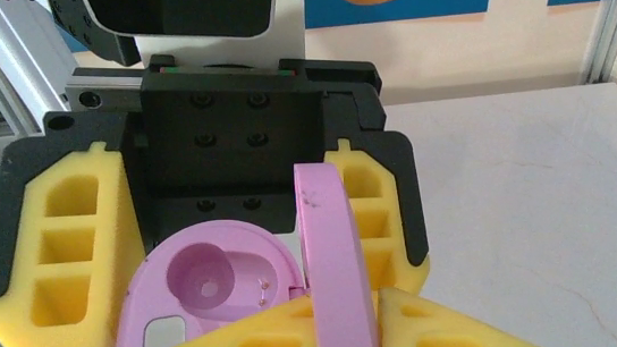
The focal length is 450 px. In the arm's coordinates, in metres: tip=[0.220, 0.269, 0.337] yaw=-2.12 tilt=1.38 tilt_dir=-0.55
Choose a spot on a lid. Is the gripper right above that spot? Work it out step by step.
Lid: pixel (338, 298)
Spot straight below the gripper: (359, 310)
Offset right in the image ≈ -0.002 m
Offset up in the image ≈ -0.015 m, after correcting for the viewing angle (in raw pixels, the point is above the landing spot)
Image right, in the arm's axes = (cos(yaw), sin(yaw)) = (cos(-2.12), sin(-2.12)) = (-0.522, -0.853)
Image up, in the arm's axes = (-sin(yaw), cos(yaw)) = (0.853, -0.522)
Move = offset right × image right + offset up × image up = -0.002 × (-0.522, -0.853) + (-0.015) × (0.853, -0.522) = (-0.012, 0.010) m
New position = tip + move = (0.220, 0.269) + (-0.012, 0.010) = (0.208, 0.279) m
Distance to move = √((-0.012)² + 0.010²) = 0.016 m
Lined up (within 0.02 m)? 0.016 < 0.02, so yes
